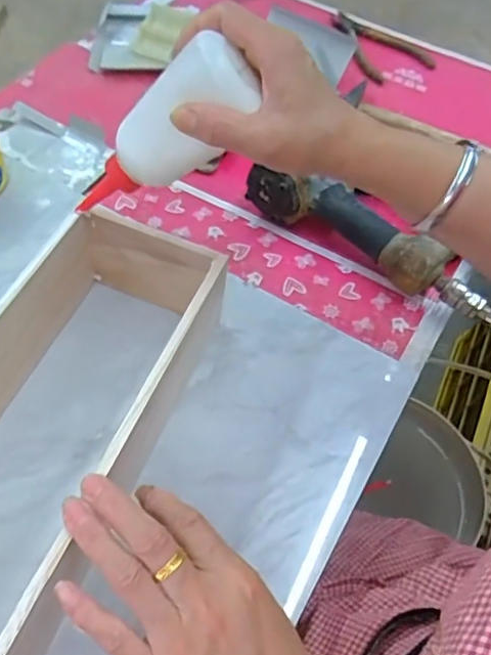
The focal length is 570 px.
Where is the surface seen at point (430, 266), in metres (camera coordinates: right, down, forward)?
(0.160, -0.053, 0.509)

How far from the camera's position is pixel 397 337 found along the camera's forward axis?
1.705 feet

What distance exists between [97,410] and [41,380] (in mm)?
56

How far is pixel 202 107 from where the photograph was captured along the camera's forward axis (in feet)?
1.155

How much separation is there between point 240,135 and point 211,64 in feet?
0.142

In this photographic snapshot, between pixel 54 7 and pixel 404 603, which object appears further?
pixel 54 7

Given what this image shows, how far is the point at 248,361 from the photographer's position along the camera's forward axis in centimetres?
48.1

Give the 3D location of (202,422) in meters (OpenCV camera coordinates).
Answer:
(-0.034, 0.075, 0.445)

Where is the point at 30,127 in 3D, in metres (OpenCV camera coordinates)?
(-0.243, -0.225, 0.634)

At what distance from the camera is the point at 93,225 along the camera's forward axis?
44.4 cm

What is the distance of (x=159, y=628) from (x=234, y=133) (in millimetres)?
281

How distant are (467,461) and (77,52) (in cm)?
76.9

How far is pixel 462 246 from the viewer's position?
38.9 centimetres

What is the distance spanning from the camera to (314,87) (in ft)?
1.187

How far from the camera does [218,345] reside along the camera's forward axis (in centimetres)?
48.5

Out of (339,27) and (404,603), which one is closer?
(404,603)

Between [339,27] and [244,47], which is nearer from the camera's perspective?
[244,47]

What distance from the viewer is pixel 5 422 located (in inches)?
16.95

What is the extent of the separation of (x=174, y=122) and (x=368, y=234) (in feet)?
0.801

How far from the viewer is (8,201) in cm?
54.7

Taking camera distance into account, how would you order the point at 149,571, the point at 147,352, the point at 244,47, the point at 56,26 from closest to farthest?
1. the point at 149,571
2. the point at 244,47
3. the point at 147,352
4. the point at 56,26

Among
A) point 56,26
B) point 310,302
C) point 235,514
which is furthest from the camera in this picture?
point 56,26

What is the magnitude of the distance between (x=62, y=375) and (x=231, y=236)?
22.2 cm
